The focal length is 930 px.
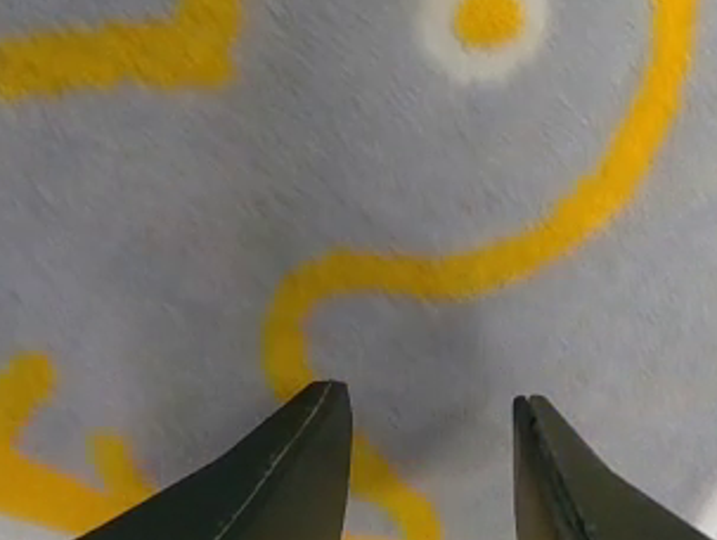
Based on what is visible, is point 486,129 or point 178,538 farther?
point 486,129

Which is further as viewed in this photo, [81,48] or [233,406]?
[233,406]

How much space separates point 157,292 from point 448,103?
53 millimetres

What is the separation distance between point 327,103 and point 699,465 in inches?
4.41

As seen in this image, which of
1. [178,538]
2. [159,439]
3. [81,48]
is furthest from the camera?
[159,439]

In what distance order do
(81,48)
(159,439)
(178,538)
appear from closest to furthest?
(178,538) < (81,48) < (159,439)

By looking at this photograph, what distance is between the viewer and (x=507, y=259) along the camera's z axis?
157 mm

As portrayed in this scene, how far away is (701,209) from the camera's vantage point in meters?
0.161

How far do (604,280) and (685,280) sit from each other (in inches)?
0.67

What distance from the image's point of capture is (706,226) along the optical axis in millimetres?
163

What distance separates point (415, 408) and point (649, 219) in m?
0.053

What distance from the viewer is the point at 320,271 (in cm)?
15.0

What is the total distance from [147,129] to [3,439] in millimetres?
55

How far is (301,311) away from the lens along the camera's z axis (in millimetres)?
153

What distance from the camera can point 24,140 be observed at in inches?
5.21

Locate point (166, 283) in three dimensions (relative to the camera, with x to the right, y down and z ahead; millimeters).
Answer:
(-29, 2, 146)

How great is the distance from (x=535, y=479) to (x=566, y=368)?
0.210ft

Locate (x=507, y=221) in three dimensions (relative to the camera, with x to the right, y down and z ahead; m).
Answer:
(0.025, -0.008, 0.154)

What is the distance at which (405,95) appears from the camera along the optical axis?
0.141 metres

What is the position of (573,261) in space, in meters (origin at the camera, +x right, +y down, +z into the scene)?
(0.038, -0.001, 0.160)

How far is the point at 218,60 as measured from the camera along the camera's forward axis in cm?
13.3

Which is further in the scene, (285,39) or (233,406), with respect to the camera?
(233,406)

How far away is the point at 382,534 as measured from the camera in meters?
0.177
